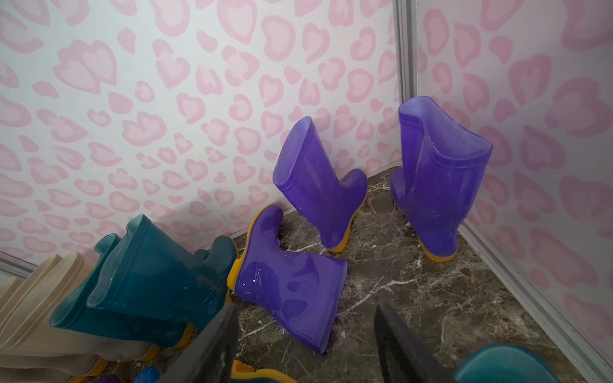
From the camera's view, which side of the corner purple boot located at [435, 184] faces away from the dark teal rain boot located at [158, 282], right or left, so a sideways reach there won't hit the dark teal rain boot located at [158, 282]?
right
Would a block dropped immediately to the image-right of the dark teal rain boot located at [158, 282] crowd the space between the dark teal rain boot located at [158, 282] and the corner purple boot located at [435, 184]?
yes
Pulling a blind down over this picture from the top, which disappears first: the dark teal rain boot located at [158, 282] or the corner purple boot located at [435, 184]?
the corner purple boot
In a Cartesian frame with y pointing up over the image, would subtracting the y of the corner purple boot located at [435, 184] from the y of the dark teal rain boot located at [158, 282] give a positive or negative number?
negative
